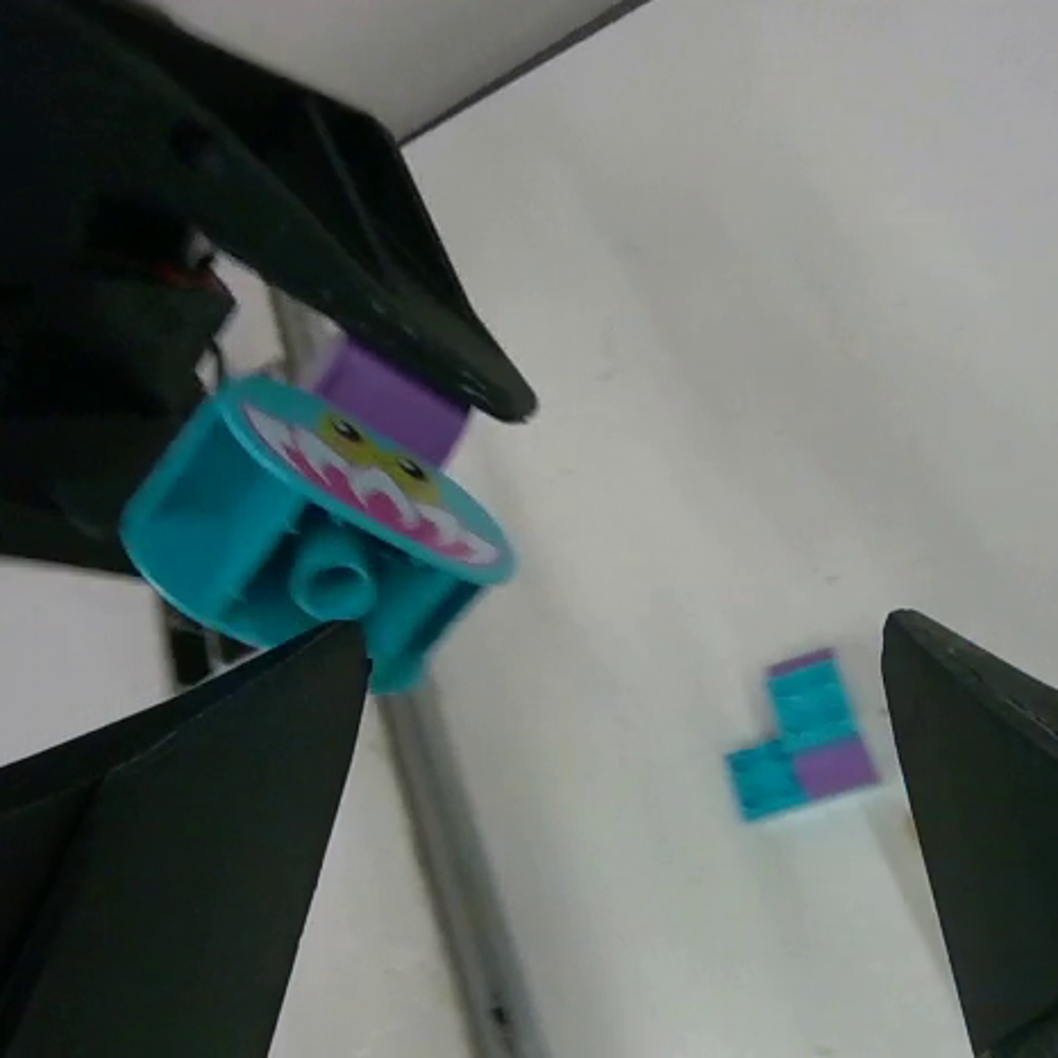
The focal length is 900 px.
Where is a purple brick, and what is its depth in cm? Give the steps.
Pixel: (838, 768)
Endpoints: (799, 779), (871, 758)
Size in the image = sqrt((871 - 799)^2 + (779 - 758)^2) = 75 px
Actual size ≈ 3.2 cm
Distance from the camera = focal length * actual size / size in the image = 900 * 3.2 / 75 = 38.4 cm
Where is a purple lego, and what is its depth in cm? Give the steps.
Pixel: (359, 382)
Endpoints: (325, 364), (456, 441)
Size in the image = sqrt((456 - 325)^2 + (441 - 364)^2) = 152 px
Actual size ≈ 3.0 cm
Distance from the camera = focal length * actual size / size in the image = 900 * 3.0 / 152 = 17.8 cm
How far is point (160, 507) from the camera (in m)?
0.157
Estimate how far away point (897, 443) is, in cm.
46.2
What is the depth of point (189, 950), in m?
0.093
